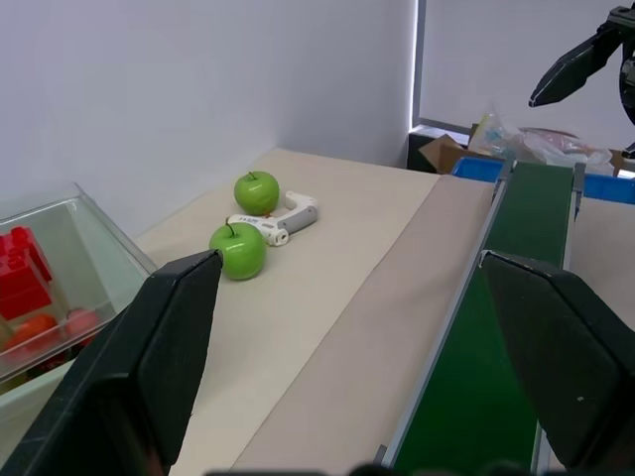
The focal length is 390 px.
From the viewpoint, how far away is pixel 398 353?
412 mm

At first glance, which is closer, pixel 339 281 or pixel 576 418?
pixel 576 418

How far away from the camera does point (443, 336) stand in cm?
33.9

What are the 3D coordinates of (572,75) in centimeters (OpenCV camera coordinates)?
(18.9, -12.1, 28.5)

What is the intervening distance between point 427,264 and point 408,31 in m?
1.07

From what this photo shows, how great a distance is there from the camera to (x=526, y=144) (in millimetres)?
1122

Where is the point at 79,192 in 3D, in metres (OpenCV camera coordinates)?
(-0.272, -0.053, 0.444)

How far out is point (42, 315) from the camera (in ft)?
0.98

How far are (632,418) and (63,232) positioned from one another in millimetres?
452

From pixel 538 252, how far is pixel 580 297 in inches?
15.81

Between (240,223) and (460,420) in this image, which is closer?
(460,420)

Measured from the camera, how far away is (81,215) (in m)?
0.40

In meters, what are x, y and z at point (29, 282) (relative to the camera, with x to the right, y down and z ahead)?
(-0.219, 0.033, 0.294)

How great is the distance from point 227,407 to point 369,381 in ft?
0.46

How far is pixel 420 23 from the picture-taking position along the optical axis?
4.191ft

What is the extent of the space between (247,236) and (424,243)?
0.819 ft

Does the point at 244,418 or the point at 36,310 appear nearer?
the point at 36,310

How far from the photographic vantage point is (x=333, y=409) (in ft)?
1.21

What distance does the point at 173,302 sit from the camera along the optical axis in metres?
0.07

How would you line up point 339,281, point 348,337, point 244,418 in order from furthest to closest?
point 339,281, point 348,337, point 244,418

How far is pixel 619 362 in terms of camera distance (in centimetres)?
6.0

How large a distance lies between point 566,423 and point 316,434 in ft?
1.03

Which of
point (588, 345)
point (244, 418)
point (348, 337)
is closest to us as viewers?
point (588, 345)
